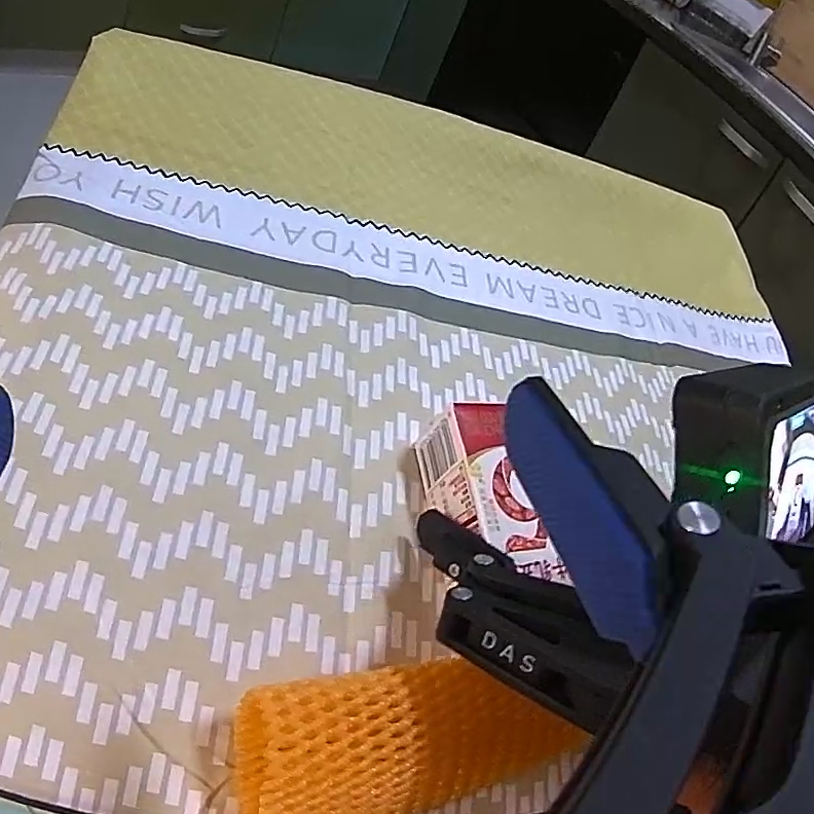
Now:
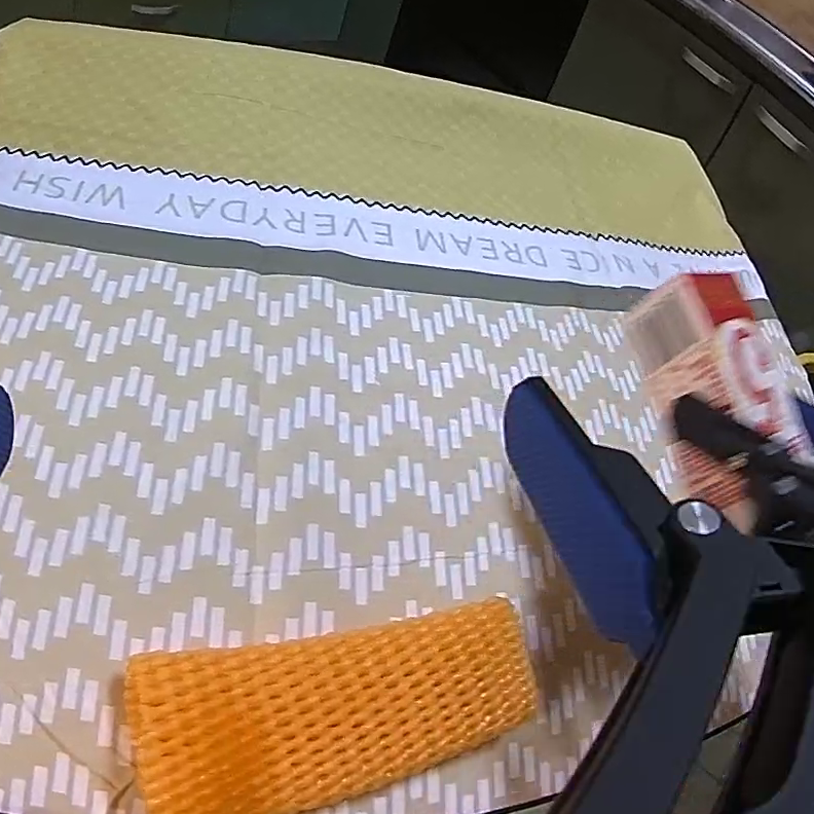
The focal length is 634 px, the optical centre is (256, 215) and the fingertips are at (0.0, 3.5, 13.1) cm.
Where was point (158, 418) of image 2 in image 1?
[259, 432]
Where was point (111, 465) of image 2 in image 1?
[214, 474]
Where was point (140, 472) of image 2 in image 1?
[242, 482]
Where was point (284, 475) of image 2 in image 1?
[374, 492]
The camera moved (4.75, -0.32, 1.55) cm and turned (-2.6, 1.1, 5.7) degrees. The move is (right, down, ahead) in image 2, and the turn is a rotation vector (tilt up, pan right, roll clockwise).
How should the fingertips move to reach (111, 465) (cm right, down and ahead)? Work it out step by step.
Match in image 1: (214, 474)
Lens distortion: too large to triangulate
Estimated depth ≈ 24.1 cm
Right of the camera ≈ -6.0 cm
Down from the camera ≈ 10.2 cm
Offset = (right, down, depth) − fingertips = (-6.0, 10.2, 24.1) − (0.0, 3.5, 13.1) = (-6.0, 6.7, 11.0) cm
Between the fingers? no
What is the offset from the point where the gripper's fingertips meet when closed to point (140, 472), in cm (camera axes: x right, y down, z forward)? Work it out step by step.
Match in image 1: (242, 482)
Lens distortion: too large to triangulate
Estimated depth ≈ 24.1 cm
Right of the camera ≈ -4.8 cm
Down from the camera ≈ 10.5 cm
Offset = (right, down, depth) − fingertips = (-4.8, 10.5, 24.1) − (0.0, 3.5, 13.1) = (-4.8, 7.0, 11.0) cm
Between the fingers? no
